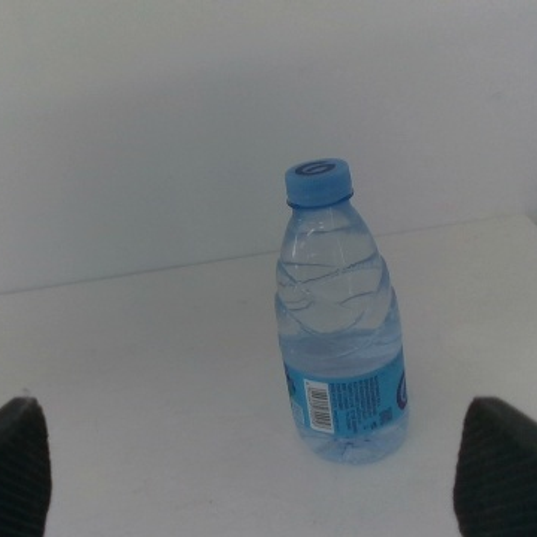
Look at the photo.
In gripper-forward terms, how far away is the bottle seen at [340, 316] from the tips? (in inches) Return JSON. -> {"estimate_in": 8.0}
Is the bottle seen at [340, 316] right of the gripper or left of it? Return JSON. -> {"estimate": "right"}
